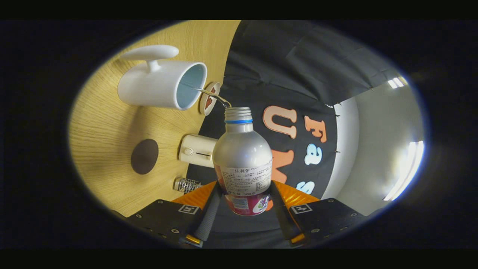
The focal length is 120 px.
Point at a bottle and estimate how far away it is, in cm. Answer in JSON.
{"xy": [241, 152], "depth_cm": 10.4}
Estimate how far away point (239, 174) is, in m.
0.105
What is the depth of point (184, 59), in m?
0.236
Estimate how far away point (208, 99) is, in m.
0.567
